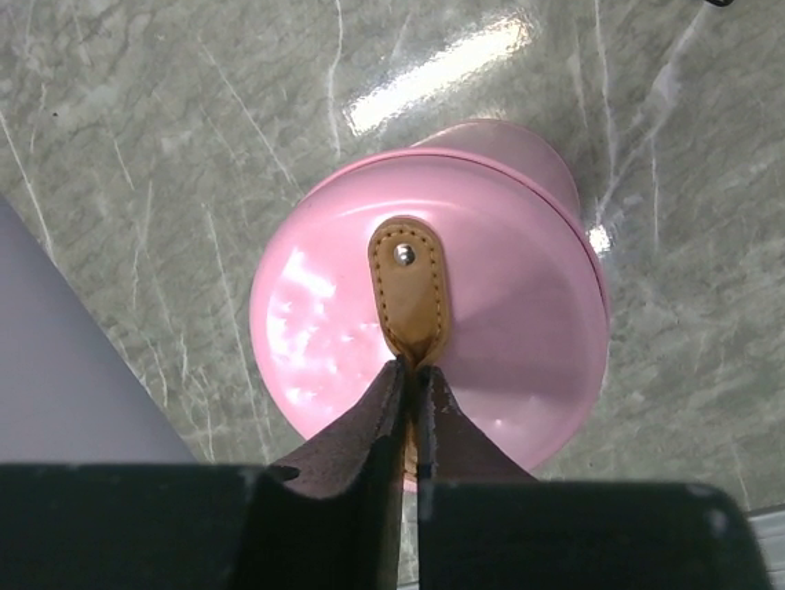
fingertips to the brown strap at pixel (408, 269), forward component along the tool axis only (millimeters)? approx. 14 millimetres
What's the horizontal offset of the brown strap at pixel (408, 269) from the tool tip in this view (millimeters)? 2 millimetres to the left
